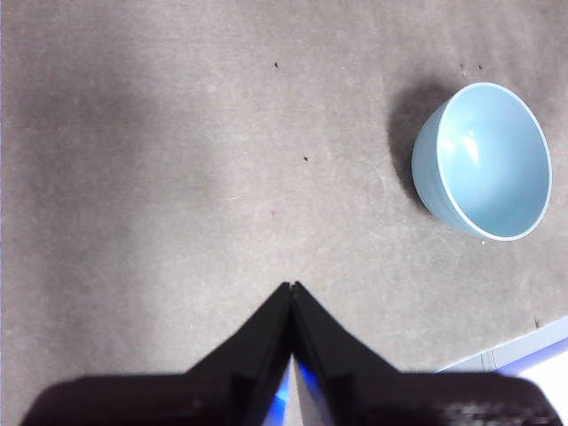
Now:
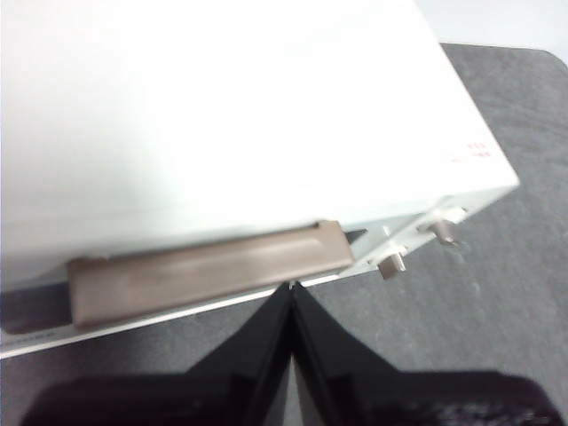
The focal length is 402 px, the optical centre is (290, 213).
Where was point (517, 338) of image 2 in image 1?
[544, 36]
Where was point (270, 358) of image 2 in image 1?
on the gripper
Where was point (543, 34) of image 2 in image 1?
out of view
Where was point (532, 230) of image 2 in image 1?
out of view
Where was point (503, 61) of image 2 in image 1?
out of view
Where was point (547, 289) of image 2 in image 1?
out of view
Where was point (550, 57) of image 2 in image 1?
out of view
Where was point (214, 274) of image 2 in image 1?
out of view
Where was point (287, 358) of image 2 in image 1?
on the gripper
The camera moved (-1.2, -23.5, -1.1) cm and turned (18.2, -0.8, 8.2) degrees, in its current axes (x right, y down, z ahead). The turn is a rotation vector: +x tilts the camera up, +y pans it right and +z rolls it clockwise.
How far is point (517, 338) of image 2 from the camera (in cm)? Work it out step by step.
Match in image 1: (544, 36)
Lens distortion: small
Without the rotation = (544, 36) rotated by (-18.2, 0.8, -8.2) degrees = (511, 142)
Disparity in y = 142 − 338 = -196 px
Pixels from centre = 142 − 213 = -71 px
Depth = (focal length × move down − pixels from centre × move ahead) / disparity = (402 × (-23.5) − (-71) × (-1.1)) / (-196) = (-9447 − 78.1) / (-196) = -9525.1 / (-196) = 48.6 cm
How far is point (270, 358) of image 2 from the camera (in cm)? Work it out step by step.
Match in image 1: it moves with the camera, so can't triangulate
Estimated depth ≈ 8.6 cm
